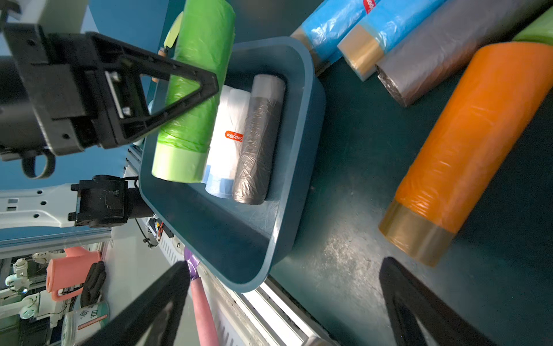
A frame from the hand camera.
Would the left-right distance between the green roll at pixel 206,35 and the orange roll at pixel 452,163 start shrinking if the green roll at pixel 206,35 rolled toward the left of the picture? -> no
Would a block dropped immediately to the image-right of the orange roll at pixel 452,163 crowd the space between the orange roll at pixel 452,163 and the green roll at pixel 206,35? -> no
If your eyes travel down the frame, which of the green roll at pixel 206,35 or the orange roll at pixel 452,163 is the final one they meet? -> the orange roll
